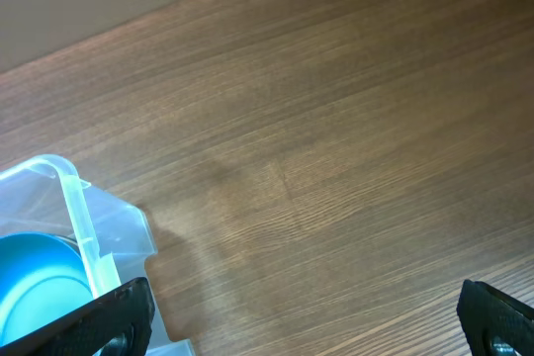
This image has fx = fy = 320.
The lateral offset of the blue bowl at (44, 290) from the gripper fingertips is 0.287m left.
The lateral offset of the container at (53, 204) from the gripper fingertips is 0.257m left.
The fingertips would come level with the blue bowl at (44, 290) after a forward move of 0.184m.
The fingertips would come level with the container at (53, 204) after a forward move of 0.199m.
